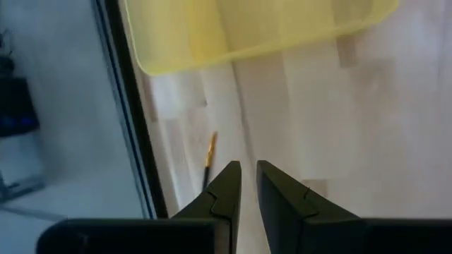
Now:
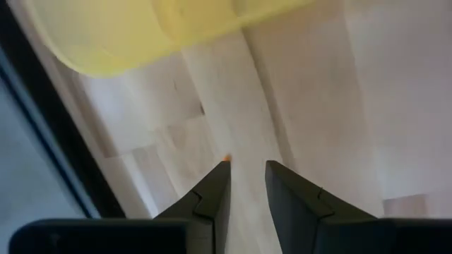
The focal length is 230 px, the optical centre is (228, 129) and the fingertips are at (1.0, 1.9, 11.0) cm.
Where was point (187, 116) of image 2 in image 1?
[197, 105]
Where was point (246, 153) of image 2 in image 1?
[225, 132]
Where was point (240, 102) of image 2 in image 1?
[225, 102]
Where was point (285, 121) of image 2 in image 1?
[248, 116]
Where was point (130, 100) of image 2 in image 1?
[170, 91]
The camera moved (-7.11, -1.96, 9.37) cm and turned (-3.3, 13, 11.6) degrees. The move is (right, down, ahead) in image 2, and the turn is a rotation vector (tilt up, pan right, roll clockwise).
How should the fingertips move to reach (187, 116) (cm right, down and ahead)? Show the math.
In image 1: (197, 105)
Lens distortion: small
Without the rotation = (197, 105) rotated by (3.3, -13, -11.6) degrees = (135, 102)
Parallax in x = 135 - 187 = -52 px
Pixels from centre = 135 - 228 = -93 px
Depth = (focal length * move right - pixels from centre * move ahead) / parallax = (230 * (-7.11) - (-93) * 9.37) / (-52) = (-1635.3 - (-871.41)) / (-52) = -763.89 / (-52) = 14.7 cm
Right of the camera = (x - centre x) * depth / focal length = (187 - 228) * 14.7 / 230 = -2.6 cm
Down from the camera = (y - centre y) * depth / focal length = (116 - 129) * 14.7 / 230 = -0.8 cm
From the fingertips = (right, down, depth) - fingertips = (-2.6, -0.8, 14.7) - (1.0, 1.9, 11.0) = (-3.6, -2.7, 3.7) cm
Between the fingers? no
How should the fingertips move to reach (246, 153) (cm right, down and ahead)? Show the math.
In image 1: (225, 132)
Lens distortion: small
Without the rotation = (225, 132) rotated by (3.3, -13, -11.6) degrees = (171, 125)
Parallax in x = 171 - 246 = -75 px
Pixels from centre = 171 - 228 = -57 px
Depth = (focal length * move right - pixels from centre * move ahead) / parallax = (230 * (-7.11) - (-57) * 9.37) / (-75) = (-1635.3 - (-534.09)) / (-75) = -1101.21 / (-75) = 14.7 cm
Right of the camera = (x - centre x) * depth / focal length = (246 - 228) * 14.7 / 230 = 1.2 cm
Down from the camera = (y - centre y) * depth / focal length = (153 - 129) * 14.7 / 230 = 1.5 cm
From the fingertips = (right, down, depth) - fingertips = (1.2, 1.5, 14.7) - (1.0, 1.9, 11.0) = (0.2, -0.4, 3.7) cm
Between the fingers? no
